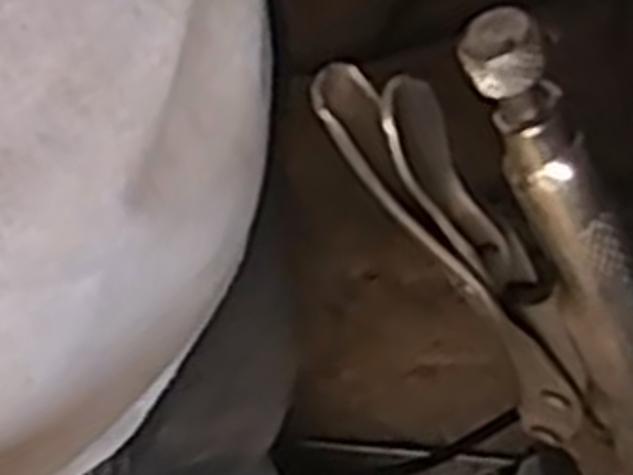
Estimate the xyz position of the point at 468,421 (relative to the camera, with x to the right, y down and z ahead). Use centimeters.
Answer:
(14.7, 17.8, 126.6)

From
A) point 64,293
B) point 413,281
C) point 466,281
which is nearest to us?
point 466,281

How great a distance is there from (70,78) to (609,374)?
0.124 meters

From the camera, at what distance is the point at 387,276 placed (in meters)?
1.335

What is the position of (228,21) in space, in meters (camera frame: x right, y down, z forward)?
(-0.020, -0.051, 0.308)

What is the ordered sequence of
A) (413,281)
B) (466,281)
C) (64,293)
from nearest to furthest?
1. (466,281)
2. (64,293)
3. (413,281)

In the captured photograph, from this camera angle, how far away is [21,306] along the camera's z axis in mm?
282

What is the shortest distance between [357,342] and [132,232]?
3.371ft

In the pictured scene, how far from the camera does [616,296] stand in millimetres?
241

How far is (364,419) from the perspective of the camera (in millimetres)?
1265

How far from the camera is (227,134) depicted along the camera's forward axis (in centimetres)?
31.0

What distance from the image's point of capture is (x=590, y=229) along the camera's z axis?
22.9 cm

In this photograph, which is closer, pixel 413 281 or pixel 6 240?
pixel 6 240

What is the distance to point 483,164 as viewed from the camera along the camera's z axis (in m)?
1.411

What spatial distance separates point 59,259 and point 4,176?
24mm

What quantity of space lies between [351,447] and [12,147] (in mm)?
1014

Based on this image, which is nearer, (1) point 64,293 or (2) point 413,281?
(1) point 64,293

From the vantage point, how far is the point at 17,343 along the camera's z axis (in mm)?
291

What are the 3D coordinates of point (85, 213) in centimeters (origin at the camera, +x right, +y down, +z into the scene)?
(-4.7, -0.5, 27.0)

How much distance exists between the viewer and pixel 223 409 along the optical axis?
2.225 feet

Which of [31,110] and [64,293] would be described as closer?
[31,110]

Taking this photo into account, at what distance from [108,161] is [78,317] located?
0.158ft

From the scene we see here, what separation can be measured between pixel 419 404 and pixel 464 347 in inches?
2.82
